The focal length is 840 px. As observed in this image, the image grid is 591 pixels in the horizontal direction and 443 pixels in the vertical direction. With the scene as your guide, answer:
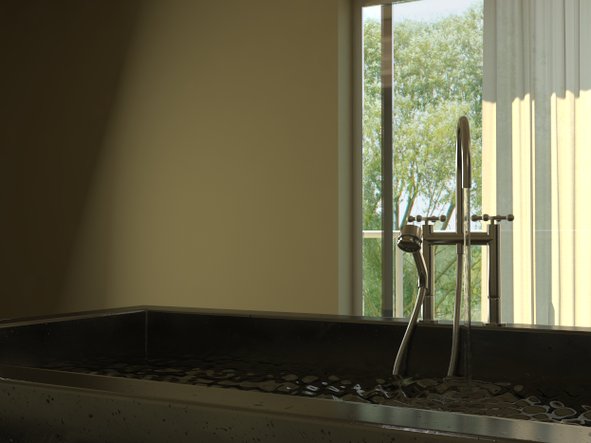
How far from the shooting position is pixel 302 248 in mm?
4717

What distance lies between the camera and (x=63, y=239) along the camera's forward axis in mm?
5740

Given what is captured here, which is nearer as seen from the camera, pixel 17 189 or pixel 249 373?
pixel 249 373

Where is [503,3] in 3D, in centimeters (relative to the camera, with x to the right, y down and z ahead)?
(102, -107, 406)

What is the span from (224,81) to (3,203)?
6.73ft

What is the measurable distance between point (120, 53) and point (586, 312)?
3.34 meters

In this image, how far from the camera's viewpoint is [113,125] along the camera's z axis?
5512mm

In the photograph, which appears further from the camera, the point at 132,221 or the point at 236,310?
the point at 132,221

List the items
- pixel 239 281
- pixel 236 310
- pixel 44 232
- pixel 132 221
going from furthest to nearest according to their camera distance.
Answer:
1. pixel 44 232
2. pixel 132 221
3. pixel 239 281
4. pixel 236 310

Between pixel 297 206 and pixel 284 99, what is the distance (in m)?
0.62

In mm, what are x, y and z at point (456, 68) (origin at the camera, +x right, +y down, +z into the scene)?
(856, -812, 4411)

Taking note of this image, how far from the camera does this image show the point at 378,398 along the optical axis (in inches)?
63.2

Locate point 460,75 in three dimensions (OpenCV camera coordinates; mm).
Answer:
(874, -774, 4399)

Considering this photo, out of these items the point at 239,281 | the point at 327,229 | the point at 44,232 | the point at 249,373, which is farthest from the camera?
the point at 44,232

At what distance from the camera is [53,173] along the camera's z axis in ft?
19.0

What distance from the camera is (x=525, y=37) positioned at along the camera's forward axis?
4.01m

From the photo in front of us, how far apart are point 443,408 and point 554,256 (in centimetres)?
258

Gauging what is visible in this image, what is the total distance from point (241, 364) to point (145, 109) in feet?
11.6

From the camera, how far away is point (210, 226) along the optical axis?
5073 millimetres

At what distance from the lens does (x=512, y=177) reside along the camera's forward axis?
401 cm

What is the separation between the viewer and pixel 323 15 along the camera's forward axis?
4.66 meters

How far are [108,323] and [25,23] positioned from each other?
4305 millimetres

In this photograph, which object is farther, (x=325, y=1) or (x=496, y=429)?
(x=325, y=1)
